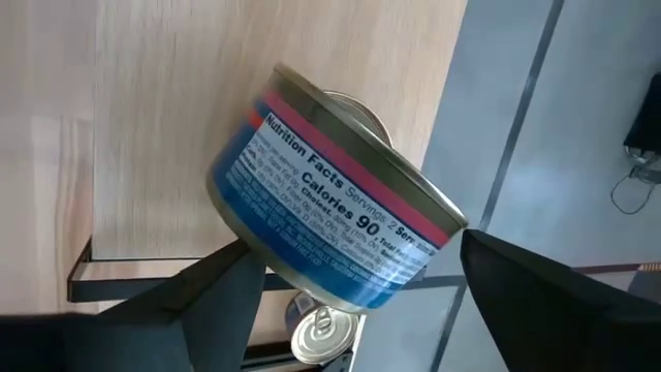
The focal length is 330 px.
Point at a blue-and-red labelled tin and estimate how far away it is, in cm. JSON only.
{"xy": [332, 206], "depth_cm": 8.9}
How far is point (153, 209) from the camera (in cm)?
17.6
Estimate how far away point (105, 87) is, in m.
0.150
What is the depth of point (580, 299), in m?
0.062
